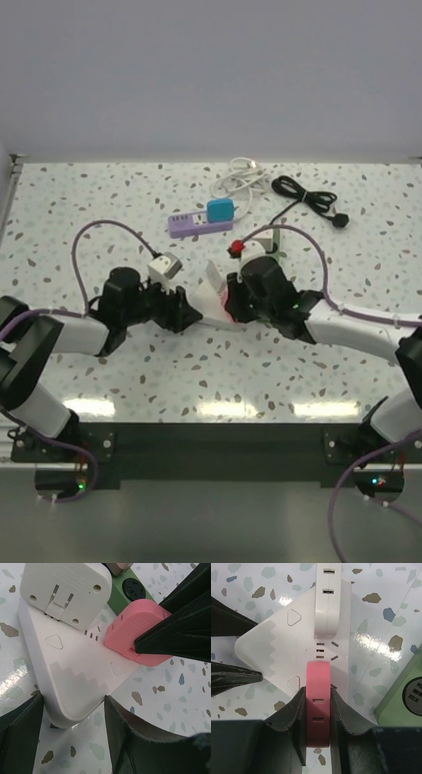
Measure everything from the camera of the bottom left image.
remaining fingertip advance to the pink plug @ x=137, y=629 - 40mm
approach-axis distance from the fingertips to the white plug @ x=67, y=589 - 50mm
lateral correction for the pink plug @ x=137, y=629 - right
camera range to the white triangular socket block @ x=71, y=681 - 139mm
